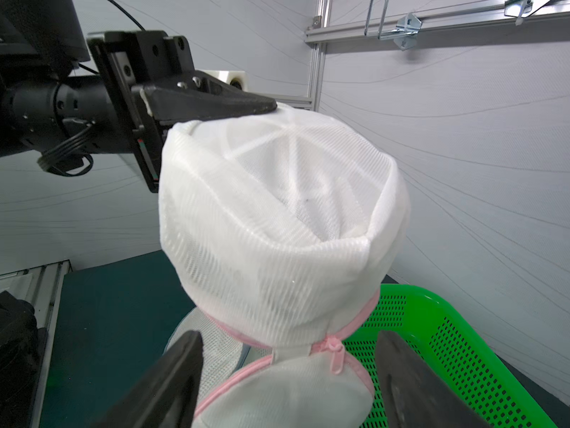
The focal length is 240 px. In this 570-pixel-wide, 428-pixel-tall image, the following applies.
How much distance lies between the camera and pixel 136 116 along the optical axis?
0.550ft

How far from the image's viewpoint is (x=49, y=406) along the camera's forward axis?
0.358 m

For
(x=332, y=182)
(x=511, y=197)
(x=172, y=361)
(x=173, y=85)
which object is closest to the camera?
(x=172, y=361)

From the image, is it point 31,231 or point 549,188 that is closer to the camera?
point 549,188

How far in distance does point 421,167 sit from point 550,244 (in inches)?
10.01

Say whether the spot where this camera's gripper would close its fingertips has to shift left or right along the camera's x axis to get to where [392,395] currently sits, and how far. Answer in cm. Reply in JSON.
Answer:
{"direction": "right", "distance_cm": 3.7}

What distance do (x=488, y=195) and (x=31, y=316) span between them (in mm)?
789

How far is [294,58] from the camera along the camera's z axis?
71.1 cm

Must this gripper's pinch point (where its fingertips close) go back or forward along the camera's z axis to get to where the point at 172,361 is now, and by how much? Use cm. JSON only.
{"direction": "back", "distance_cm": 1.8}

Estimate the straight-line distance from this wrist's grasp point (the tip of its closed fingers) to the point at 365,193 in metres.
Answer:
0.071

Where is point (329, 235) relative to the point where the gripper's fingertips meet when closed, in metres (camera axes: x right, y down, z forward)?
(0.017, -0.040, 0.000)

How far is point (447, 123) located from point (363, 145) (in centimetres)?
49.4

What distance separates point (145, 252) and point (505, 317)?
885mm

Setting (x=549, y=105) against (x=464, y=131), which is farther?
(x=464, y=131)

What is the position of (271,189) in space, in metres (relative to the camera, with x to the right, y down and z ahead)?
(-0.006, -0.010, 0.108)

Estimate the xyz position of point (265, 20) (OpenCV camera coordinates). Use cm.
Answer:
(-5.2, -47.8, 62.6)

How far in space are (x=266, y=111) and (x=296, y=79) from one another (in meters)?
0.670

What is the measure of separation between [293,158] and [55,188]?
666 millimetres

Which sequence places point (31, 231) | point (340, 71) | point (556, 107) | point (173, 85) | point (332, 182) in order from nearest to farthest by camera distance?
point (332, 182) < point (173, 85) < point (556, 107) < point (31, 231) < point (340, 71)

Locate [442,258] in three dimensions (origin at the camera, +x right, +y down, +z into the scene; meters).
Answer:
(0.372, 0.098, 0.566)

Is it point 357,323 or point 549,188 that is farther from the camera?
point 549,188

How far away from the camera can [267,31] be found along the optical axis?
642mm

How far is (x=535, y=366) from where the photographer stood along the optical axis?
18.31 inches

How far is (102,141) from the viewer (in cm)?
18.9

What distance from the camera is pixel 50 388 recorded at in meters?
0.376

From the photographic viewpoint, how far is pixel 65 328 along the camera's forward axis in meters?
0.461

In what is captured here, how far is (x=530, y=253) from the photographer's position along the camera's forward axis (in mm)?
441
